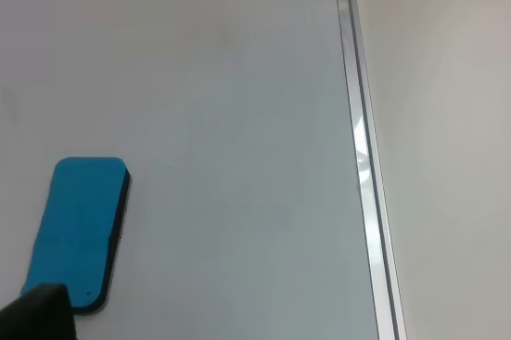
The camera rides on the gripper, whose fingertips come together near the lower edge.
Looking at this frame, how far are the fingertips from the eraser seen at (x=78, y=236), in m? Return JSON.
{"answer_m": 0.287}
